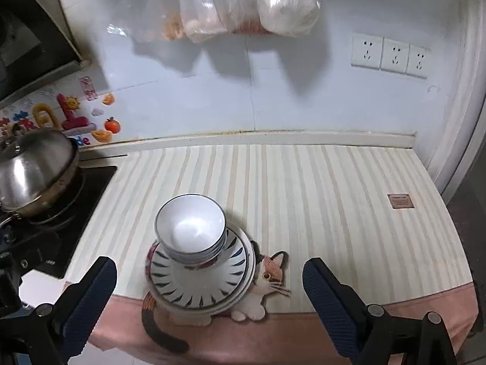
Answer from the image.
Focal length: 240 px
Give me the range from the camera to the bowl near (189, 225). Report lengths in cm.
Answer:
Approx. 41.1 centimeters
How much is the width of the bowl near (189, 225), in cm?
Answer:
Approx. 11.3 centimeters
